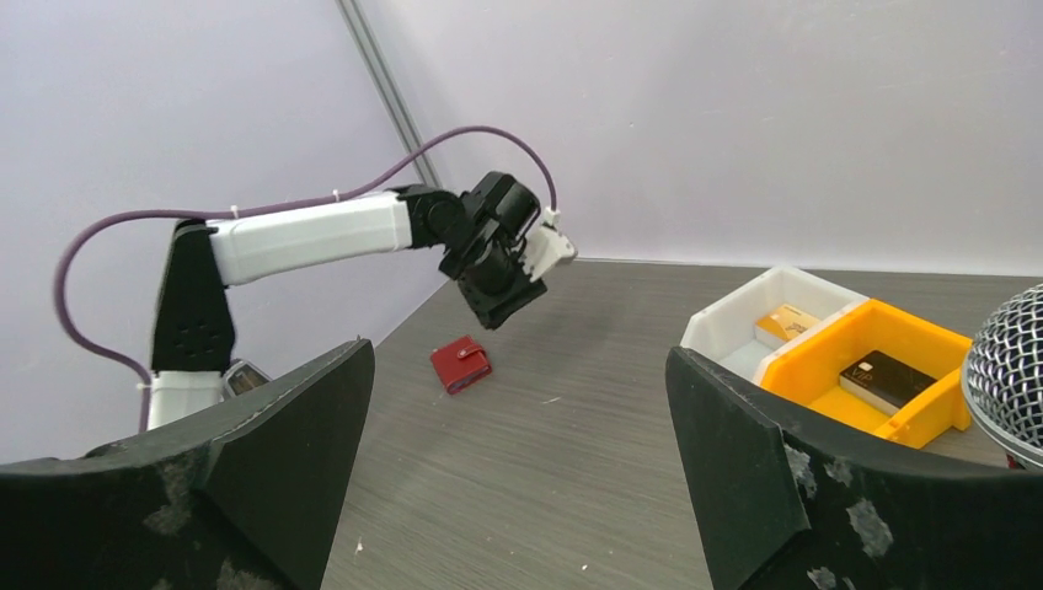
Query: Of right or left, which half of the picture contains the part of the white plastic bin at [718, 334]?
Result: right
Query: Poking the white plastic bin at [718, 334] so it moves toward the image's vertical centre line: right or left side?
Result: right
